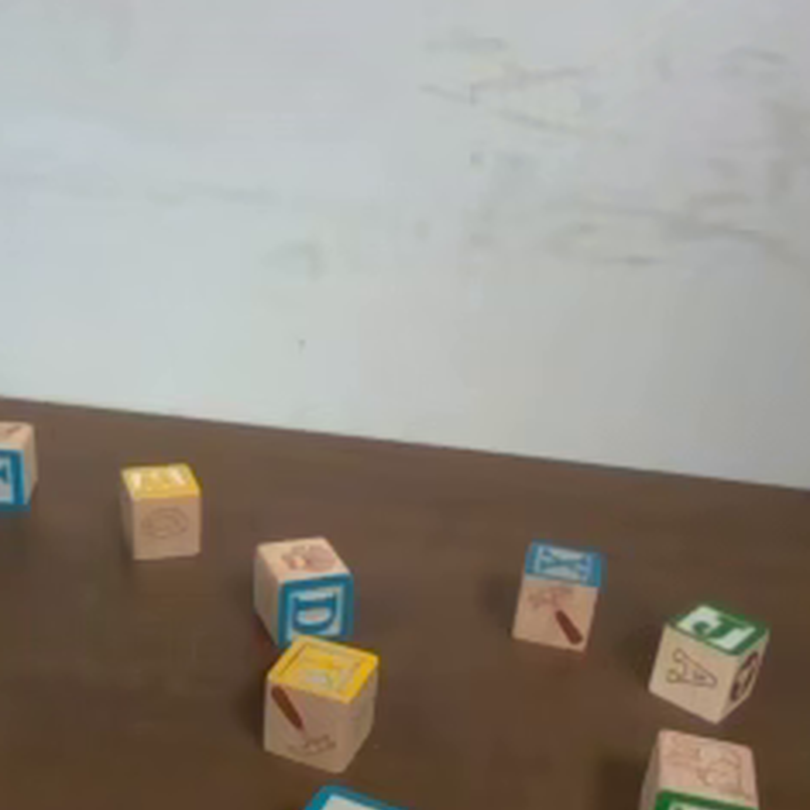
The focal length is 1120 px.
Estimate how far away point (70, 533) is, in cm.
50.7
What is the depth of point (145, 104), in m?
0.555
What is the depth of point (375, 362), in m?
0.609
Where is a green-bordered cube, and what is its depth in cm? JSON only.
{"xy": [715, 643], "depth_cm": 41.8}
